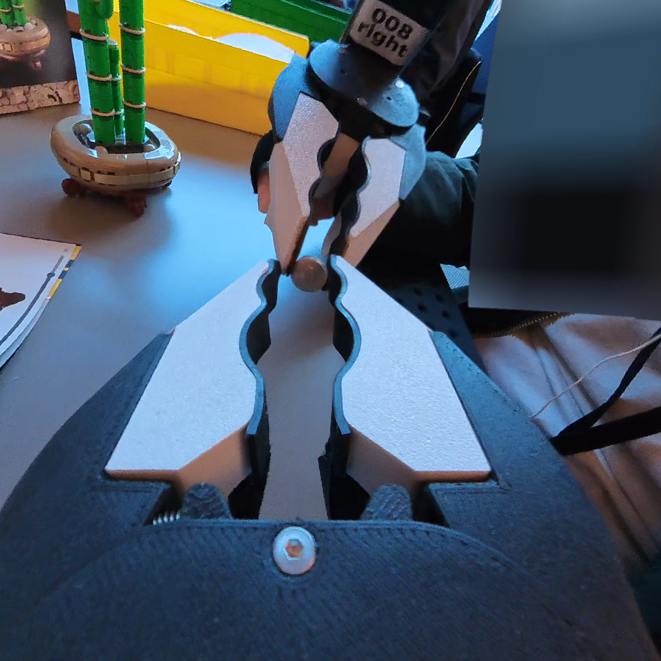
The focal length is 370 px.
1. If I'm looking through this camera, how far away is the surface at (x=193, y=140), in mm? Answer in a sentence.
In this image, the depth of the surface at (x=193, y=140) is roughly 435 millimetres.
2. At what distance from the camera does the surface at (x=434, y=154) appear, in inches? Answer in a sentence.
Relative to the camera, the surface at (x=434, y=154) sits at a depth of 14.0 inches.
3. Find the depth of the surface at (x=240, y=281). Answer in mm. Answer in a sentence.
The distance from the camera to the surface at (x=240, y=281) is 114 millimetres.
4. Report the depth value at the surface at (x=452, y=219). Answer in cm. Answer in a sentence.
From where the picture was taken, the surface at (x=452, y=219) is about 35.1 centimetres away.
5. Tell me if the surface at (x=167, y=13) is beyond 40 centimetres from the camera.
yes
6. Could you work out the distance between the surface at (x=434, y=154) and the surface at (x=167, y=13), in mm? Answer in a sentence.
The distance of the surface at (x=434, y=154) from the surface at (x=167, y=13) is about 509 millimetres.
